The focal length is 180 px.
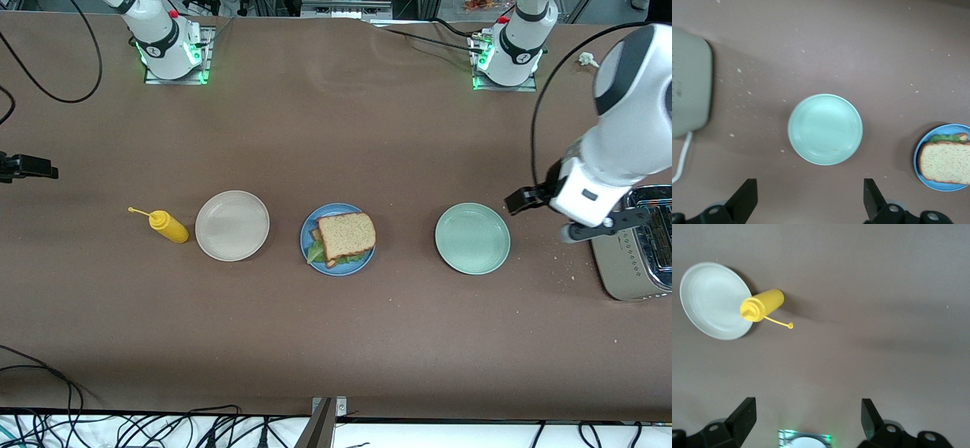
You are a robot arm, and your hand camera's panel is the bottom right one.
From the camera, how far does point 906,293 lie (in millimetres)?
432

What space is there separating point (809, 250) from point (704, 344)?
1.381 feet

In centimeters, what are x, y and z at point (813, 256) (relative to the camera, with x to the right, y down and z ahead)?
(-2.1, -18.8, 41.9)

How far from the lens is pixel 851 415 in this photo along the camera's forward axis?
0.599 metres

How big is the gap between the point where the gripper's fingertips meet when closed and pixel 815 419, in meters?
0.513

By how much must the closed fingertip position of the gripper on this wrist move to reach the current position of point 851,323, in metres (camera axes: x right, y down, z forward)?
(0.089, -0.094, 0.309)

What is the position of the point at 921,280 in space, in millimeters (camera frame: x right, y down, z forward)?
(233, -131, 418)

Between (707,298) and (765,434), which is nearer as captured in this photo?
(707,298)

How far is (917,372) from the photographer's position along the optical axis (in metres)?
0.512

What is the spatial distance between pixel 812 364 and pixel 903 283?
0.326m

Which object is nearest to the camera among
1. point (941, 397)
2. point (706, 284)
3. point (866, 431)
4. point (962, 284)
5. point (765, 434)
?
point (866, 431)

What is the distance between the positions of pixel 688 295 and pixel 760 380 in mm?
312

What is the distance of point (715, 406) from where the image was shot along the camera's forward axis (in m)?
0.647

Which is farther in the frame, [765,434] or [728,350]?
[765,434]

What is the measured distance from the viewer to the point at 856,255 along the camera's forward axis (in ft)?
1.346

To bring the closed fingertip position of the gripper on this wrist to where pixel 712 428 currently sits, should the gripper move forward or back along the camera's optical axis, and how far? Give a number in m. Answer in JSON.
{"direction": "back", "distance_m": 0.060}

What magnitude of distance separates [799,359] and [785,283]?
21.8cm

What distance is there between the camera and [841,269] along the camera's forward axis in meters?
0.425

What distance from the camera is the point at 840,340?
1.623 ft

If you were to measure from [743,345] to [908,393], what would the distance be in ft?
1.701

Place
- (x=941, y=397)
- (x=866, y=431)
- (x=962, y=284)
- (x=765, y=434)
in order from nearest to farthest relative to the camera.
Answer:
(x=866, y=431) < (x=962, y=284) < (x=941, y=397) < (x=765, y=434)

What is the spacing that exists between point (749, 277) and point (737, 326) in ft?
0.447

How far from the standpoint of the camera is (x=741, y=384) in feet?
1.946

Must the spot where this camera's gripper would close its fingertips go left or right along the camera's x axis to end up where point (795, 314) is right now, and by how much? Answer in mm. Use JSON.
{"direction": "left", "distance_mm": 59}

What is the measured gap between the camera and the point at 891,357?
50.2 centimetres

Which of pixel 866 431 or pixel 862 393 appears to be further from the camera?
pixel 862 393

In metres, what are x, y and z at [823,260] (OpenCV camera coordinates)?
(0.003, -0.177, 0.422)
